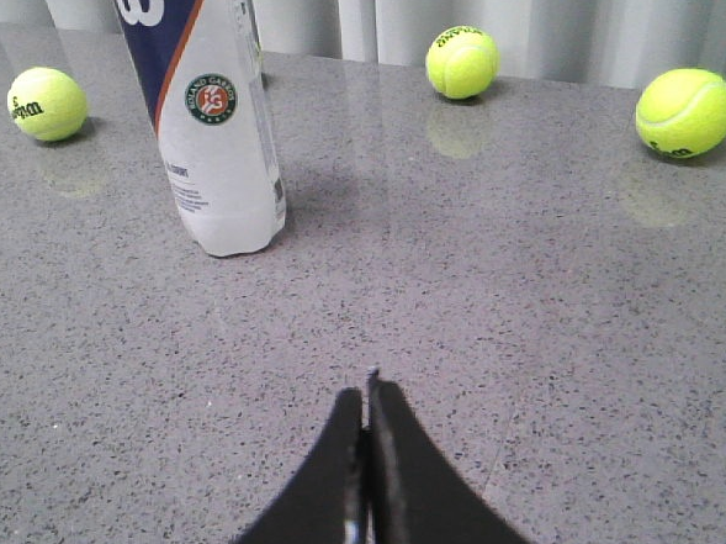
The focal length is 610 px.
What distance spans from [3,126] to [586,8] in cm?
60.1

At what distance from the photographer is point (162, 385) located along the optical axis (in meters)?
0.34

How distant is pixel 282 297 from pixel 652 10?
0.44 metres

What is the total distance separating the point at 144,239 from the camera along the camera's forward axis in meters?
0.45

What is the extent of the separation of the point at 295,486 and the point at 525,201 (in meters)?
0.40

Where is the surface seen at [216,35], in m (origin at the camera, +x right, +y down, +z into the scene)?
(-0.079, -0.128, 0.328)

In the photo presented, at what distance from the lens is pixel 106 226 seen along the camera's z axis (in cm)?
46.7

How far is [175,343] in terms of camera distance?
0.36m

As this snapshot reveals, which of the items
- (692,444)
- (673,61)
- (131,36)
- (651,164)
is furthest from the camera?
(673,61)

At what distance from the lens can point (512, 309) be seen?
14.33 inches

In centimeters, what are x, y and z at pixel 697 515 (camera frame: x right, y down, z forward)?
(14.0, 10.2, 26.0)

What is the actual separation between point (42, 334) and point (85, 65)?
50.1cm

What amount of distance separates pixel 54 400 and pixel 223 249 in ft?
0.46

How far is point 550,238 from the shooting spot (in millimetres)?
416

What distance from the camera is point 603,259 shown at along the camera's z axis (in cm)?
39.4

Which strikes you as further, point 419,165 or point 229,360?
point 419,165

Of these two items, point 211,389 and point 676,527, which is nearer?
point 676,527

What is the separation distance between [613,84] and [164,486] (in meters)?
0.56

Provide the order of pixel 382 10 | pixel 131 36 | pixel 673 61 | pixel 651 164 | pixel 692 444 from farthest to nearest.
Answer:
pixel 382 10 → pixel 673 61 → pixel 651 164 → pixel 131 36 → pixel 692 444

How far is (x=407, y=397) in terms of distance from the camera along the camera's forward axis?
0.32m

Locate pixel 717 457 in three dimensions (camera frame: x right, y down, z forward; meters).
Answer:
(0.161, 0.084, 0.280)

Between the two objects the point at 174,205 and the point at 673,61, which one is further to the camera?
the point at 673,61

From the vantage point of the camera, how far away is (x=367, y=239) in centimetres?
42.9
